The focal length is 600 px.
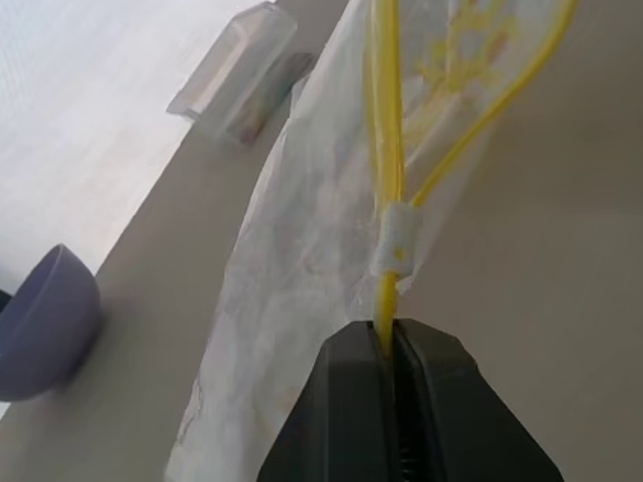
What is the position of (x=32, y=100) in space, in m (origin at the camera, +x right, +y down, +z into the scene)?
(-0.366, -0.177, 0.772)

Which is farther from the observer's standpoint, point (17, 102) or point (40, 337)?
point (17, 102)

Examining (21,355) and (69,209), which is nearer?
(21,355)

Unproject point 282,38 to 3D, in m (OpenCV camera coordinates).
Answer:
(-0.031, -0.163, 0.497)

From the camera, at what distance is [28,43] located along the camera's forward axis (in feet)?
2.49

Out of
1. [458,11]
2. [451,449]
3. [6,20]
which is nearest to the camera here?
[451,449]

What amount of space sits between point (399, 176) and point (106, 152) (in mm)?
796

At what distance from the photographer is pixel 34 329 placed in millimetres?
458

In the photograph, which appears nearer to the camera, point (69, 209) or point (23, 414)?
point (23, 414)

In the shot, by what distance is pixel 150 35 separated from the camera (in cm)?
83.0

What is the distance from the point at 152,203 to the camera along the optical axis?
0.64m

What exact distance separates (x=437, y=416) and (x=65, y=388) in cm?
53.0

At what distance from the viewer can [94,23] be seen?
0.79 metres

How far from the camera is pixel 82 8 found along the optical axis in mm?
781

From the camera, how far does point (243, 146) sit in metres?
0.50

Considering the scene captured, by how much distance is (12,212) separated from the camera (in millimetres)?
785

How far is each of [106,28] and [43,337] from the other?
1.610 ft

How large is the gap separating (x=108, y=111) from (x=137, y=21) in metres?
0.12

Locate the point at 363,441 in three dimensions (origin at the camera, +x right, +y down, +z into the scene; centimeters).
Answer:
(0.5, 2.2, 6.5)

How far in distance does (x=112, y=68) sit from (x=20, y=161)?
17.2 cm

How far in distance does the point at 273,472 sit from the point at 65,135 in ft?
2.71

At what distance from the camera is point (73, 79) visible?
793 mm

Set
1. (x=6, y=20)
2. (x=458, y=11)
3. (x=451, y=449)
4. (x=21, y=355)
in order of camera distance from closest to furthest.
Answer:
(x=451, y=449) → (x=458, y=11) → (x=21, y=355) → (x=6, y=20)
